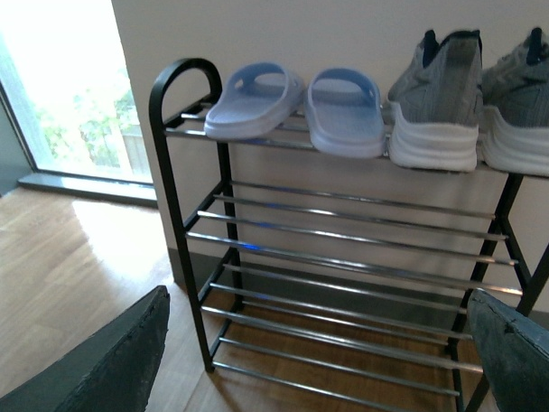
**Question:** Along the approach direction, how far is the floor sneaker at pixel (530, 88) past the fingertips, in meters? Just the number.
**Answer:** 0.250

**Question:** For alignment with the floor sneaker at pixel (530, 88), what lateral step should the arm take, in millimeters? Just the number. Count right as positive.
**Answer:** +201

